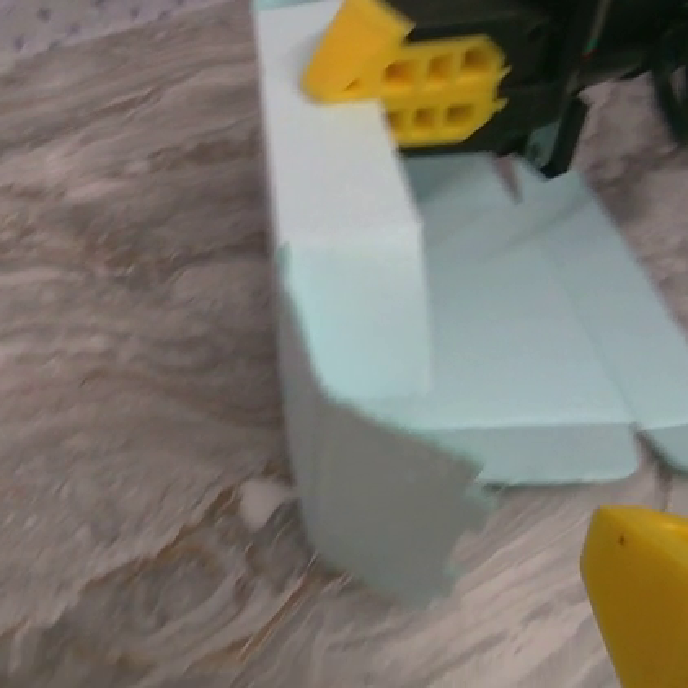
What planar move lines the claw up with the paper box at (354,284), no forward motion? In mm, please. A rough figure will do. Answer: Adjust 24 mm right and 1 mm up.
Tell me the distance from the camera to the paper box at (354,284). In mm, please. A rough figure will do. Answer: Around 173 mm.
